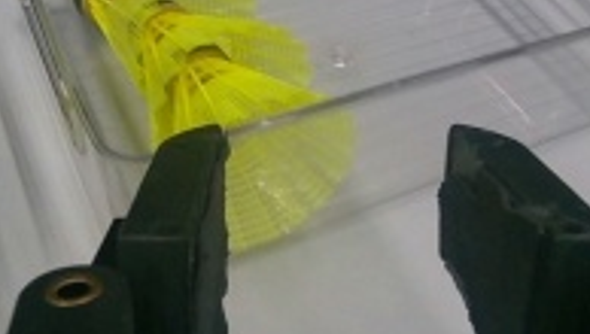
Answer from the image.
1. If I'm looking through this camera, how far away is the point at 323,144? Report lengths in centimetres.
About 19.7 cm from the camera.
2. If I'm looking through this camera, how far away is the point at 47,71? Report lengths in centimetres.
About 27.3 cm from the camera.
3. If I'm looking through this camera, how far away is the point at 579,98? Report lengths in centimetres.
About 26.7 cm from the camera.
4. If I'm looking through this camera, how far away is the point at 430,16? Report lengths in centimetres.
About 33.5 cm from the camera.
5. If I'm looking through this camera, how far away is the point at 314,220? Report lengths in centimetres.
About 25.0 cm from the camera.
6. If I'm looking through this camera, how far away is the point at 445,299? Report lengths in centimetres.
About 24.0 cm from the camera.
